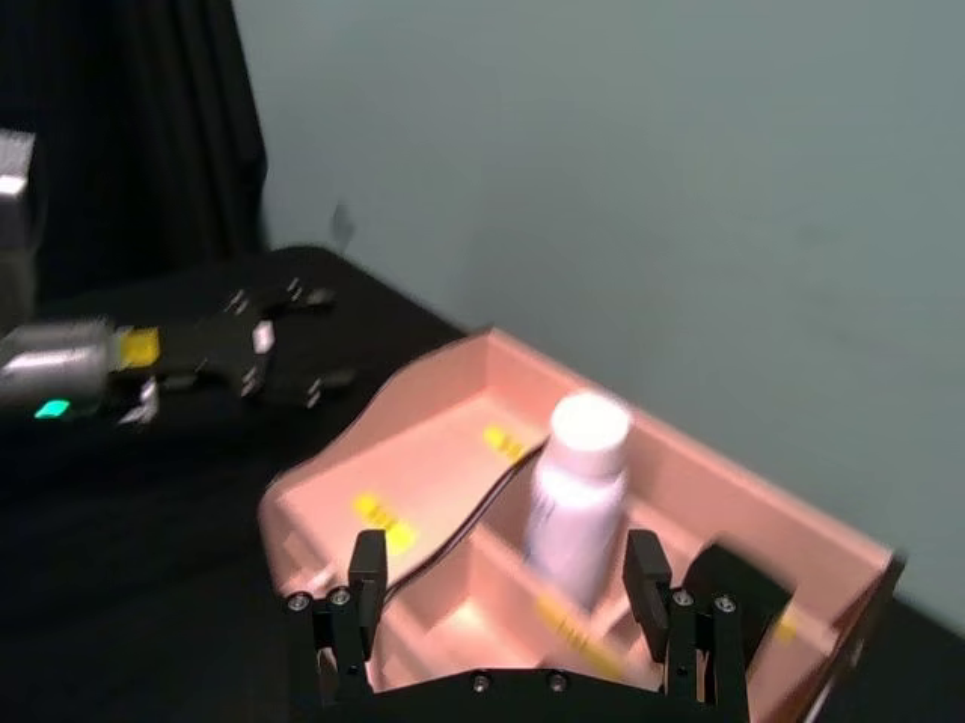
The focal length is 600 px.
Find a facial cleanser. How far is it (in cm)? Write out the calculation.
Position in the image: (576, 491)
Edge pixels: (532, 494), (623, 505)
Size in the image = sqrt((623 - 532)^2 + (505 - 494)^2) = 92 px
True size: about 4.2 cm
Distance = focal length * true size / size in the image = 600 * 4.2 / 92 = 27.4 cm
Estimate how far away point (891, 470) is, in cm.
40.7
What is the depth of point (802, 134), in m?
0.38
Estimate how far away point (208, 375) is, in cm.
38.8
